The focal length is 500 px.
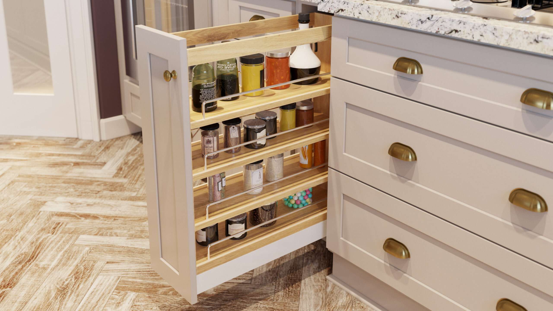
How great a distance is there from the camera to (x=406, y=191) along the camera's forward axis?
1.33 meters

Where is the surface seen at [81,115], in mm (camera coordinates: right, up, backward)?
(-1100, 226, -2799)

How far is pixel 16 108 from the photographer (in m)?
2.80

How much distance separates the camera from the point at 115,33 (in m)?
2.72

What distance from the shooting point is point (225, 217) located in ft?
4.37

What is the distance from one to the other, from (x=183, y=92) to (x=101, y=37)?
5.91ft

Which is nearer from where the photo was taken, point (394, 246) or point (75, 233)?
point (394, 246)

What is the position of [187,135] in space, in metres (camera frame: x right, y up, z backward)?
(-0.21, 0.05, -1.16)

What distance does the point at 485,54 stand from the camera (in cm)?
106

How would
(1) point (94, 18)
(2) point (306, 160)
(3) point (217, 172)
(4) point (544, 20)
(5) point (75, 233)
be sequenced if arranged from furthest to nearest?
(1) point (94, 18), (5) point (75, 233), (2) point (306, 160), (3) point (217, 172), (4) point (544, 20)

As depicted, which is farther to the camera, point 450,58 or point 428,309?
point 428,309

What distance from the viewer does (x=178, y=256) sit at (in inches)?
52.1

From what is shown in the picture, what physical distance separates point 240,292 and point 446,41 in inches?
41.1

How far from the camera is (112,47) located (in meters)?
2.73

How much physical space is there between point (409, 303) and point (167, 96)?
36.9 inches

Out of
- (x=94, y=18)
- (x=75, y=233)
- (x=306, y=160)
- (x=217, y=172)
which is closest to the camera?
(x=217, y=172)

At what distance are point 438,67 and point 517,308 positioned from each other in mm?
587

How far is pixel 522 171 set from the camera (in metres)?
1.07

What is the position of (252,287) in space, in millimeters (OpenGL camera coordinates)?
(-83, -454, -1711)

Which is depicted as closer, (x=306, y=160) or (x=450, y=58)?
(x=450, y=58)

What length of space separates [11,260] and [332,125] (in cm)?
126

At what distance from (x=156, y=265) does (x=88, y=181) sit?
110cm

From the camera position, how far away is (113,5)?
266 centimetres
